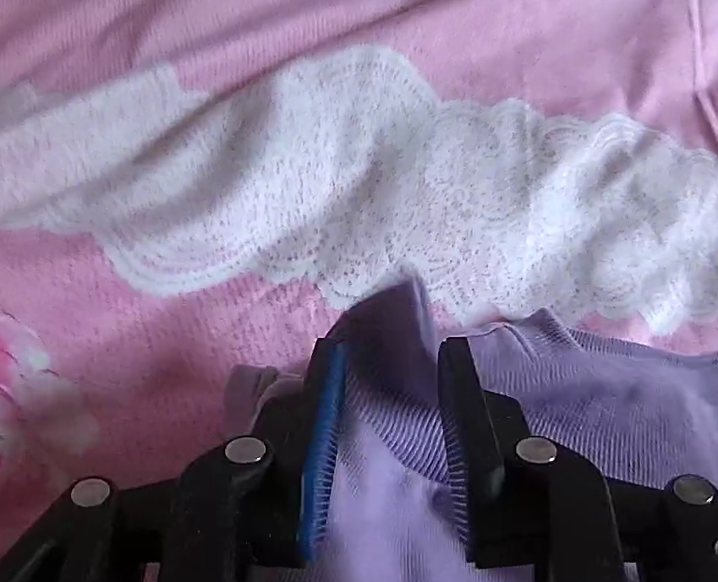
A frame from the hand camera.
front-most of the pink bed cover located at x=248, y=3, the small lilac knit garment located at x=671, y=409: The small lilac knit garment.
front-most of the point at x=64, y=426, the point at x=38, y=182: The point at x=64, y=426.
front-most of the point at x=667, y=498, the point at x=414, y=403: The point at x=667, y=498.
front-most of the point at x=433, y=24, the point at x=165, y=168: The point at x=165, y=168.
